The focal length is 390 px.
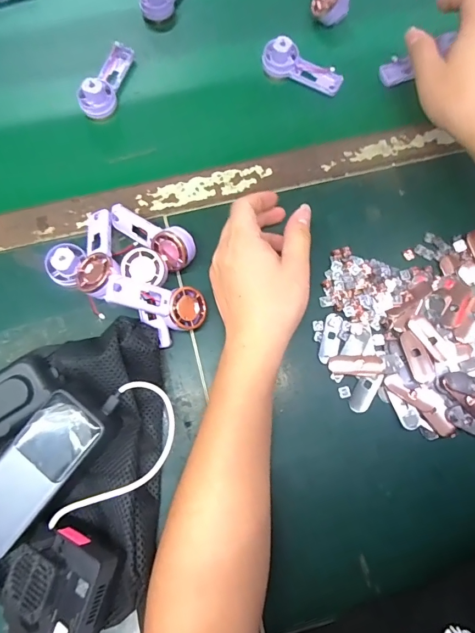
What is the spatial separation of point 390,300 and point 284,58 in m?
0.29

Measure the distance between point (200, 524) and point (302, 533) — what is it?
0.12 meters

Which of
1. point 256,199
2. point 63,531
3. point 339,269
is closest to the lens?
point 63,531

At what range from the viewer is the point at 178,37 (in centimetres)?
48.6

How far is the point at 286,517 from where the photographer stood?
36.1 cm

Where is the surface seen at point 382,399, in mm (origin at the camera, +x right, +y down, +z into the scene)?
(138, 80, 378)

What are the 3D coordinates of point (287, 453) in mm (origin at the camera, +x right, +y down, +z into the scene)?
(47, 131, 374)

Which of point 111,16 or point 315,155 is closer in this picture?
point 315,155

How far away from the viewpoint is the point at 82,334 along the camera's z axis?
0.38 m

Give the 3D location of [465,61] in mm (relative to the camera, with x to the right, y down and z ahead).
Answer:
(199, -223, 356)

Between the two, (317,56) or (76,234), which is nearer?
(76,234)

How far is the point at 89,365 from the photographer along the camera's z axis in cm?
33.0

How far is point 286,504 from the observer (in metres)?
0.36

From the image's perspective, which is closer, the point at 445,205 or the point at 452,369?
the point at 452,369

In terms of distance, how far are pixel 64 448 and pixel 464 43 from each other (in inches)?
19.09

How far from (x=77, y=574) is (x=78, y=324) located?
0.21m

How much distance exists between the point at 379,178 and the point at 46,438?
40.8 cm

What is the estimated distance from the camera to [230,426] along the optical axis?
0.990ft

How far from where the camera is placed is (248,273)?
326 mm

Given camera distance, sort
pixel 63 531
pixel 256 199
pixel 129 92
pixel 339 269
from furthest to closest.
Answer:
pixel 129 92, pixel 339 269, pixel 256 199, pixel 63 531

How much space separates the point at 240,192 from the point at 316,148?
0.10m

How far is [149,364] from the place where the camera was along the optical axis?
35.1 centimetres

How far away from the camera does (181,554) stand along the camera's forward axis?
277 millimetres
